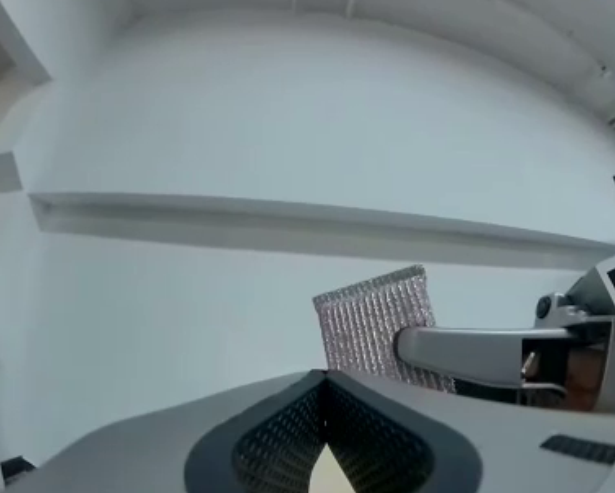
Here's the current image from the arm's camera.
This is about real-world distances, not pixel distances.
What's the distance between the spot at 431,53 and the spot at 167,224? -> ~76.7 inches.
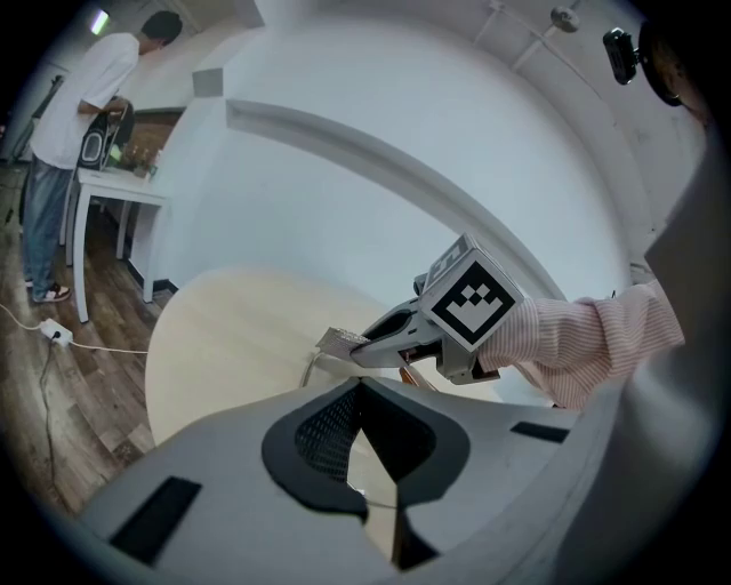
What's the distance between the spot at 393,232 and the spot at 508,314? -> ~34.8 inches.
